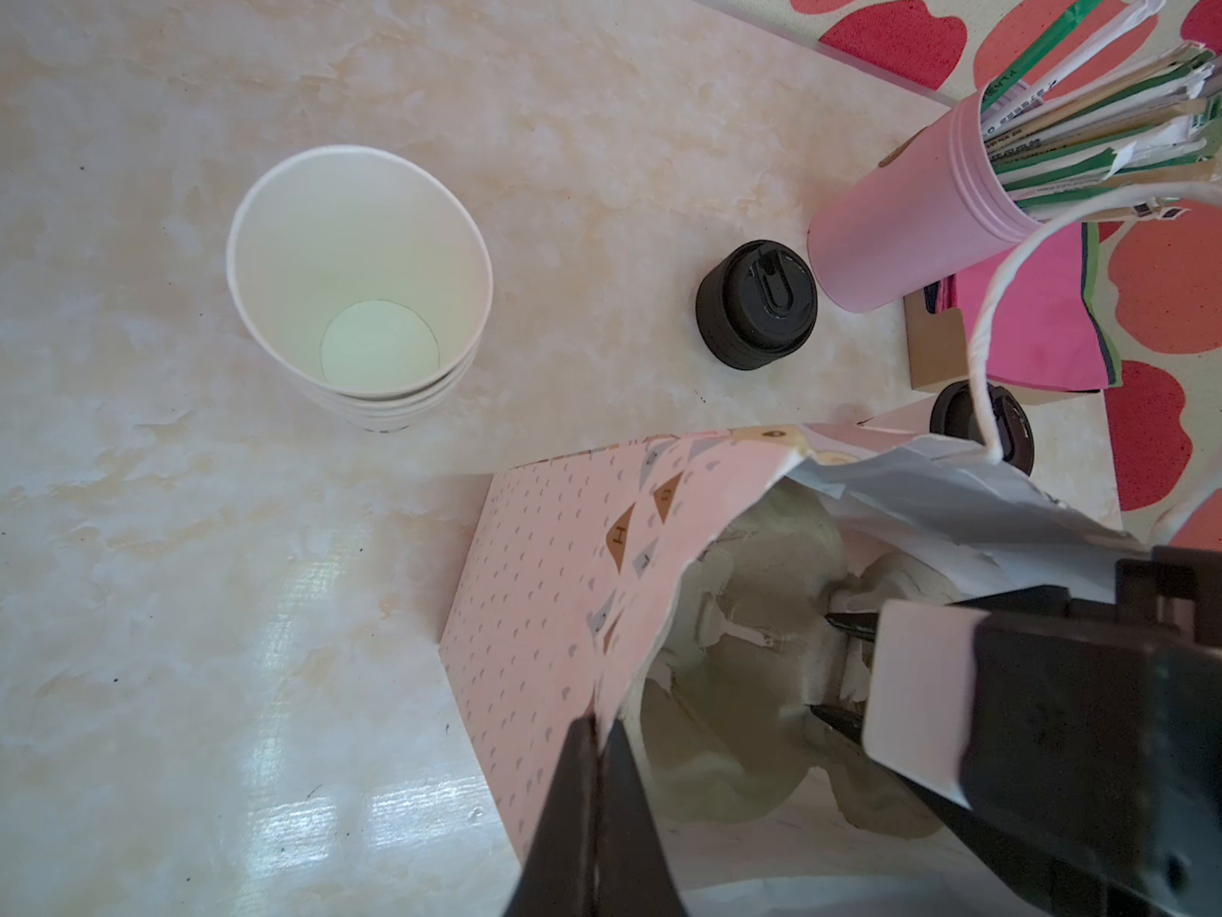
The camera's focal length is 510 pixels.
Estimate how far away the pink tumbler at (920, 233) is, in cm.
38.6
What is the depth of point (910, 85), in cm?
59.5
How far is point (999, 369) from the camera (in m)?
0.487
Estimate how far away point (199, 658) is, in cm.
28.0
